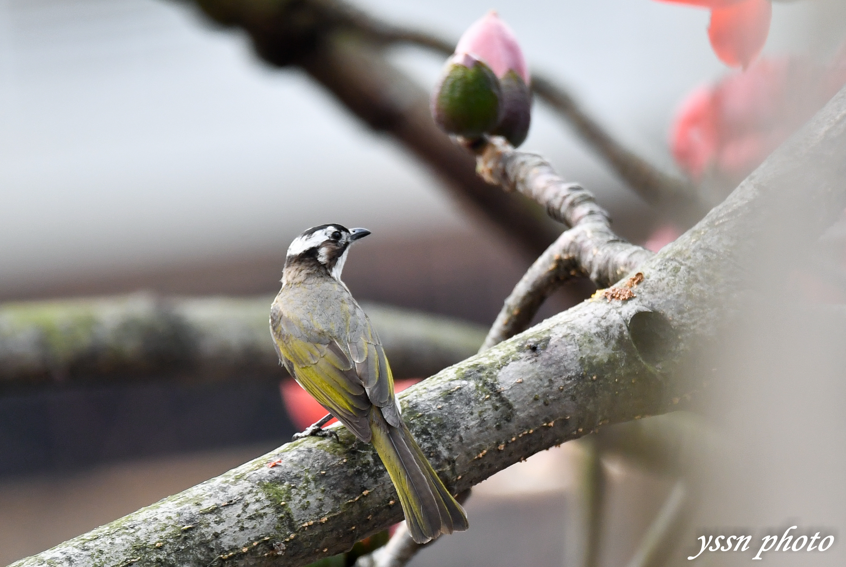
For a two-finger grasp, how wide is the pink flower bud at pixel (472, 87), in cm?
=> 4.8 cm.
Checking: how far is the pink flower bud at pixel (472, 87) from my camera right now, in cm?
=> 61.8 cm.
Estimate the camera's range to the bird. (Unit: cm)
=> 62.9 cm.
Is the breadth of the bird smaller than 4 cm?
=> Nope.
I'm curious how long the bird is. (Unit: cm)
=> 17.7 cm.
